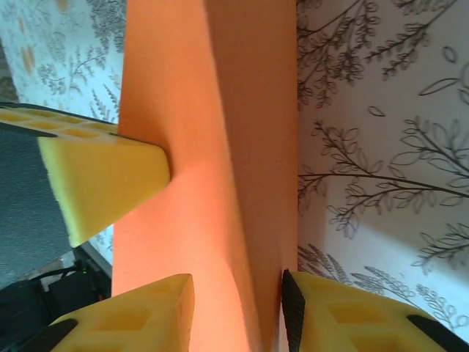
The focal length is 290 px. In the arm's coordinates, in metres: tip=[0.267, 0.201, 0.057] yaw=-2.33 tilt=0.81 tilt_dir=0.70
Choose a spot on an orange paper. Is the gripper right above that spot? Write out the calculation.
Orange paper: pixel (209, 95)
Where the gripper would land: (245, 280)
Gap right in the image ≈ -0.020 m
Gap up in the image ≈ 0.059 m
Image right, in the arm's axes = (cos(yaw), sin(yaw)) = (cos(-2.33), sin(-2.33)) = (-0.688, -0.725)
Image up, in the arm's axes = (-sin(yaw), cos(yaw)) = (0.725, -0.688)
Move = gap right × image right + gap up × image up = -0.020 × (-0.688, -0.725) + 0.059 × (0.725, -0.688) = (0.057, -0.026) m
Target = tip + move = (0.267, 0.201) + (0.057, -0.026) = (0.324, 0.175) m
Distance to move = √(0.057² + (-0.026)²) = 0.063 m
Lined up (within 0.02 m)? 0.063 ≥ 0.02, so no
